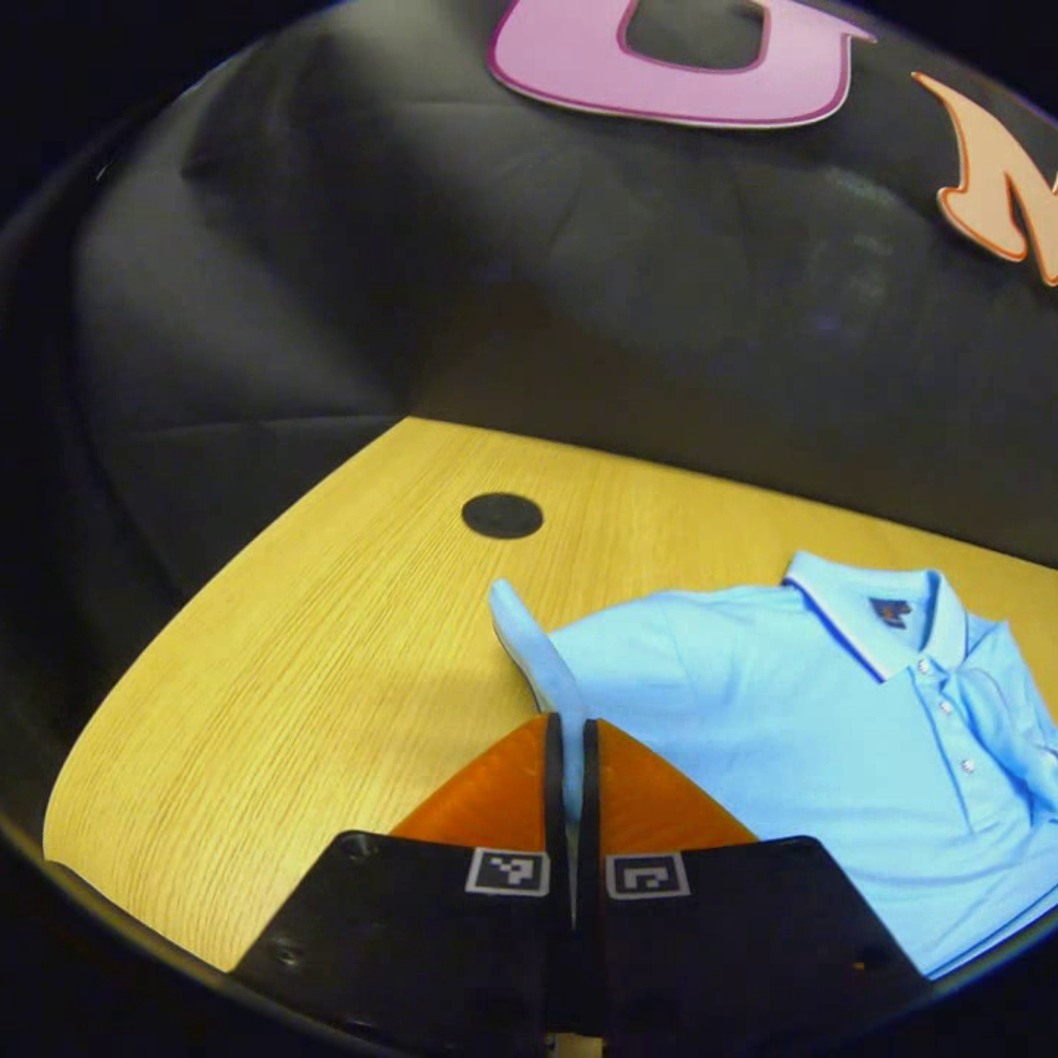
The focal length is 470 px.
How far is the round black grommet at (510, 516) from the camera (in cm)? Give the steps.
Real span ≈ 5.1 cm
Edges: (462, 516), (542, 516)
Span in the image = 542 - 462 = 80 px
Depth = focal length × real span / span in the image = 470 × 5.1 / 80 = 30.0 cm
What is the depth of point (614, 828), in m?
0.081
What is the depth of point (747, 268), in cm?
27.2
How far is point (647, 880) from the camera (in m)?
0.058
